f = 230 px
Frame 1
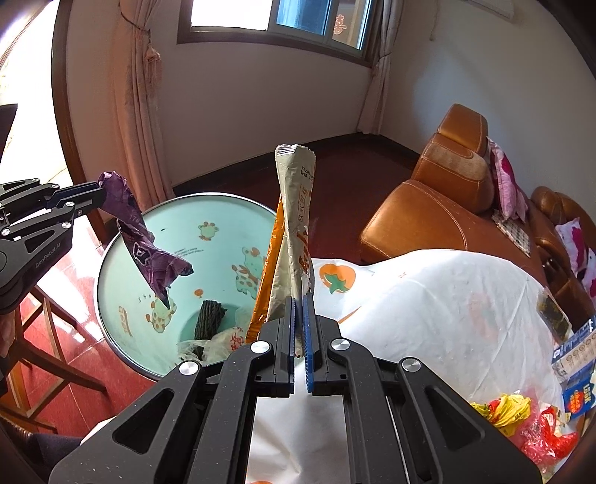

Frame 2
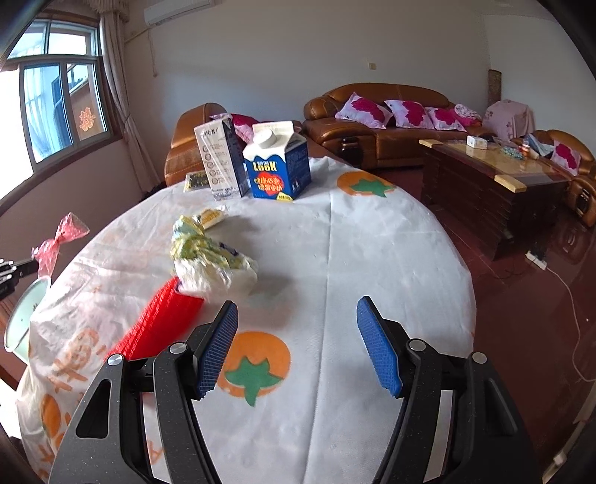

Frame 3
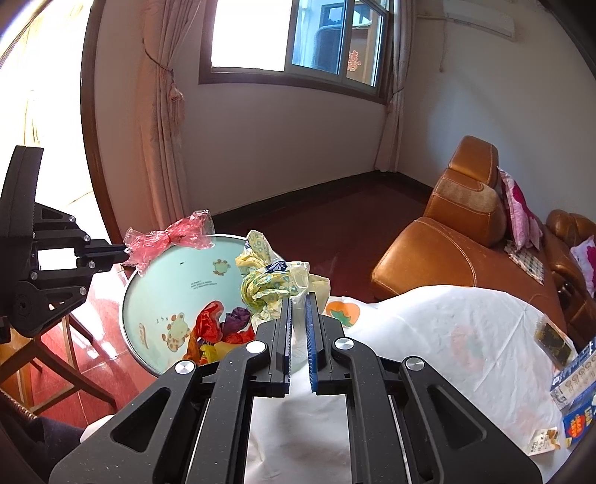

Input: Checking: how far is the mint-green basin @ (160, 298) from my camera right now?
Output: 29.5 centimeters
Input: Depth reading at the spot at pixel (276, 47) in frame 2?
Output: 188.6 centimeters
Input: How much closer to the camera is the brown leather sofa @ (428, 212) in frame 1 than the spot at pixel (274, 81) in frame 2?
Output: 139.1 centimeters
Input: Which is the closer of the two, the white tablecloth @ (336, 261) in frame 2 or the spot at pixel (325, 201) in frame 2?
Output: the white tablecloth @ (336, 261) in frame 2
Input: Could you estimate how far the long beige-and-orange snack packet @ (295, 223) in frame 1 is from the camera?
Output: 13.3 centimeters
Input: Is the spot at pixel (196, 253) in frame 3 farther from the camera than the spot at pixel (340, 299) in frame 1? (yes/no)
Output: no
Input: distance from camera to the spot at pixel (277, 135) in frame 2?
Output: 29.4 centimeters
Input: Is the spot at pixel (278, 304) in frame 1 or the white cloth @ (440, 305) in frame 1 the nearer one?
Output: the spot at pixel (278, 304) in frame 1
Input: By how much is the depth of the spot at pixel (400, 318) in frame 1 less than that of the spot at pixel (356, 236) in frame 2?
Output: 5.8 centimeters
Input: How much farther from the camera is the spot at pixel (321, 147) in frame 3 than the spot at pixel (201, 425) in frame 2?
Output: 153.1 centimeters
